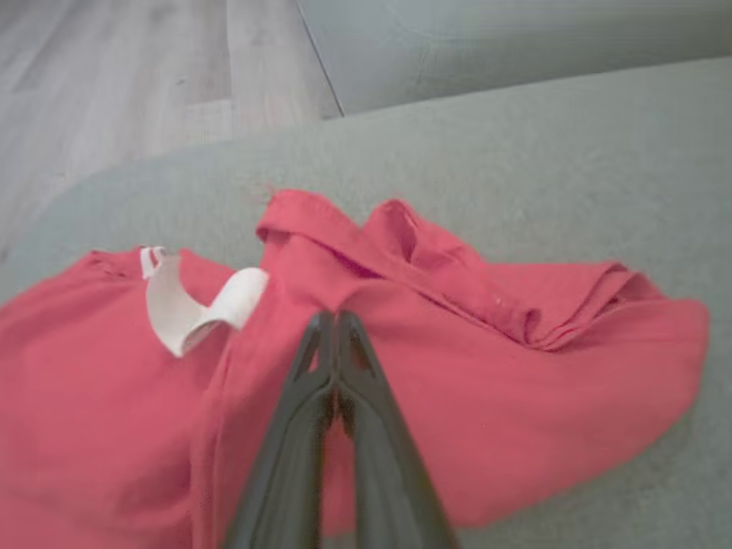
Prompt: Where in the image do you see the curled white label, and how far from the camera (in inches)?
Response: (188, 313), 4.9 in

